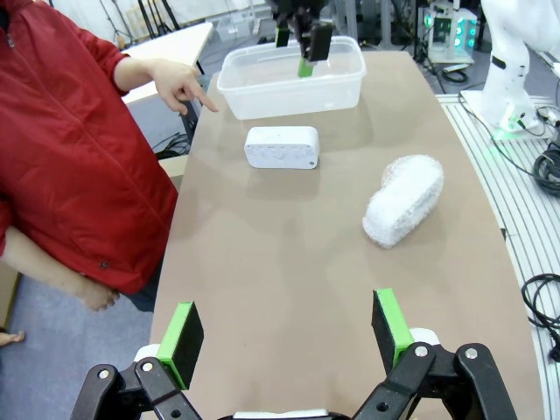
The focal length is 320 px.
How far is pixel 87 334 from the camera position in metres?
1.418

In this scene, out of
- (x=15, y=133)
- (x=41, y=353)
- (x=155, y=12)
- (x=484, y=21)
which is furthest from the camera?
(x=155, y=12)

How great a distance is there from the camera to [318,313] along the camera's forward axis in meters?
0.446

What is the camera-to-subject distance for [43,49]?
1.247 feet

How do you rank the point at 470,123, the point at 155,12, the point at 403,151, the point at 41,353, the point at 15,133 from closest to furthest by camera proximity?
the point at 15,133 < the point at 403,151 < the point at 470,123 < the point at 41,353 < the point at 155,12

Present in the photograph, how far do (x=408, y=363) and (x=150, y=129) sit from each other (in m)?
2.628

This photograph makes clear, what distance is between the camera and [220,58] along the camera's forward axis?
112.19 inches

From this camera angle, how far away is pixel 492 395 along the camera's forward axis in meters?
0.066

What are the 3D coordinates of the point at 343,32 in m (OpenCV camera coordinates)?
(0.572, -1.690, 2.587)

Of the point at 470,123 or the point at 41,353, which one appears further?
the point at 41,353

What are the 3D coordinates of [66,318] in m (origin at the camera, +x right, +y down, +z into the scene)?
(-1.256, 0.605, 1.486)

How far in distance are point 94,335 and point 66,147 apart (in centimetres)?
138.0

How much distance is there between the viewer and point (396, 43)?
2.298 meters

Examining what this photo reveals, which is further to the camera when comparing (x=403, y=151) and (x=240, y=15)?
(x=240, y=15)

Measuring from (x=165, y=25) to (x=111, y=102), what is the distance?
3288 millimetres

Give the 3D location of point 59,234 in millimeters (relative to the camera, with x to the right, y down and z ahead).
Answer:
(-408, 37, 486)

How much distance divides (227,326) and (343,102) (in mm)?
523

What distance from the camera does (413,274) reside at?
453 millimetres

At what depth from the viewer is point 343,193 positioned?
1.839 feet

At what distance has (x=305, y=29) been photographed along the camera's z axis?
15.68 inches

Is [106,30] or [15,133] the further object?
[106,30]

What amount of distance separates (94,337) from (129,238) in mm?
1235

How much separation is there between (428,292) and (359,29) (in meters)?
2.605
